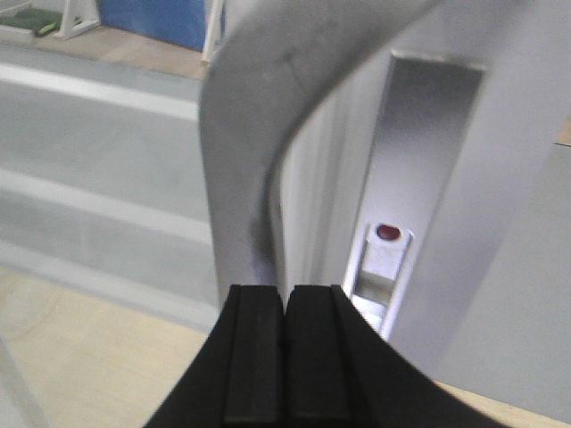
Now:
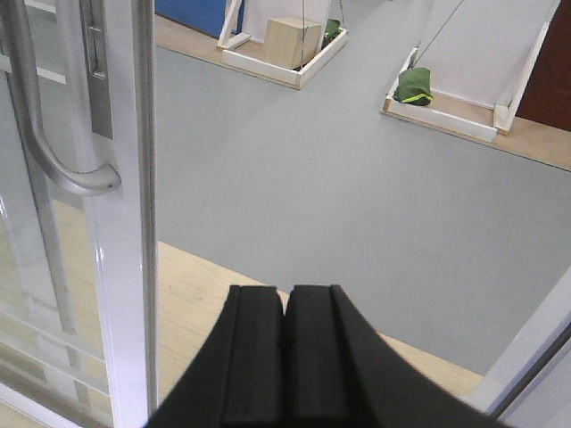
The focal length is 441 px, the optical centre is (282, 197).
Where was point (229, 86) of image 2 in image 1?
hidden
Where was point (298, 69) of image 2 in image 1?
hidden
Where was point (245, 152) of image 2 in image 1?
hidden
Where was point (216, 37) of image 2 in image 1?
[200, 51]
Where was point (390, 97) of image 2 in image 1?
hidden
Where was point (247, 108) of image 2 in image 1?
hidden
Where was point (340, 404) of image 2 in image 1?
on the gripper
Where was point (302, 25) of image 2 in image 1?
hidden
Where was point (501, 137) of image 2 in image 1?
hidden
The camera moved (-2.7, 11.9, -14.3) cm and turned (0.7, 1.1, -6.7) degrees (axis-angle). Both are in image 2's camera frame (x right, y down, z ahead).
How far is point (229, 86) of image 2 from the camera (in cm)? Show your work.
In image 1: hidden, so can't triangulate
Estimated depth: about 255.2 cm
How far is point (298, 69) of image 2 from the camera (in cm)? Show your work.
In image 1: hidden, so can't triangulate
Estimated depth: about 279.3 cm
